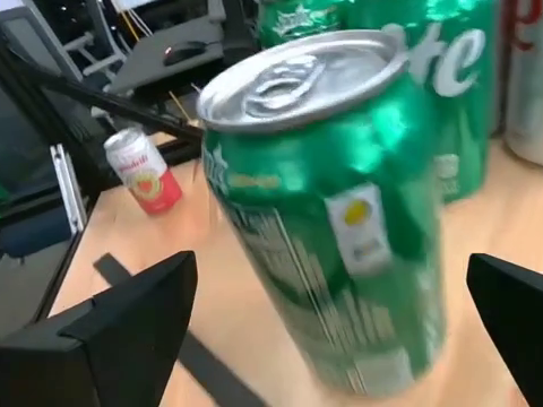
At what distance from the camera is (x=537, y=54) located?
0.550 feet

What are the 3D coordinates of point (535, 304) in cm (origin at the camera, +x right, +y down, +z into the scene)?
(5.8, 2.2, 7.4)

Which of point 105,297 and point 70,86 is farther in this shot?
point 70,86

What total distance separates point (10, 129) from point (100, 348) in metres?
1.936

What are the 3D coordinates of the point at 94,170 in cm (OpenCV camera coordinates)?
(-31.9, -6.1, 69.8)

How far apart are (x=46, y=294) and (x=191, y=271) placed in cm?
51.8

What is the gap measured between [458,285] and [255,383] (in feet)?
0.716

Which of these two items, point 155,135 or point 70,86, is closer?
point 70,86

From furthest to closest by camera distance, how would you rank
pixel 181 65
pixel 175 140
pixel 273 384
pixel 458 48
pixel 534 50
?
pixel 181 65, pixel 175 140, pixel 273 384, pixel 534 50, pixel 458 48

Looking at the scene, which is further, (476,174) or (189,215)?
(189,215)

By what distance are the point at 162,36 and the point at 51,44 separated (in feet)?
1.722

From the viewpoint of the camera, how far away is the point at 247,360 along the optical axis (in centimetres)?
33.8

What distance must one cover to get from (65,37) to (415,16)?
360.9 centimetres

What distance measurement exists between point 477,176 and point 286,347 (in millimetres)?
226

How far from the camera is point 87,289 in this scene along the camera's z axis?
503mm

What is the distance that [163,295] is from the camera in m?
0.087

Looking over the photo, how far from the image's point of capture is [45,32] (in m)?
1.539

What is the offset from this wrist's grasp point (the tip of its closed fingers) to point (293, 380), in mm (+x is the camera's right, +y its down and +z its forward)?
(-2, 131, 200)

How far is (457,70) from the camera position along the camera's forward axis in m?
0.152

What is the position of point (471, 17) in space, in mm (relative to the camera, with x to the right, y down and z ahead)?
(82, -77, 143)

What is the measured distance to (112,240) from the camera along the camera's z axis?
0.575 meters

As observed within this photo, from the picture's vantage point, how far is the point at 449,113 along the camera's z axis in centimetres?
16.3

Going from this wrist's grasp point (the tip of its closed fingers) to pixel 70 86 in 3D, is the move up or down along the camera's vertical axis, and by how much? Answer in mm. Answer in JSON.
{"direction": "up", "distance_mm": 202}

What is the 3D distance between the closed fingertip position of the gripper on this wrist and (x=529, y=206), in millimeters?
143

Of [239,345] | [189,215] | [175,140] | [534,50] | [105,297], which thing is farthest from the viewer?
[175,140]

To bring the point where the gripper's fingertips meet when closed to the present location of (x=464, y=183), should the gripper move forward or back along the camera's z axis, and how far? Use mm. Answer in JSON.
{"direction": "forward", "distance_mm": 83}

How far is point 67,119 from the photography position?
656mm
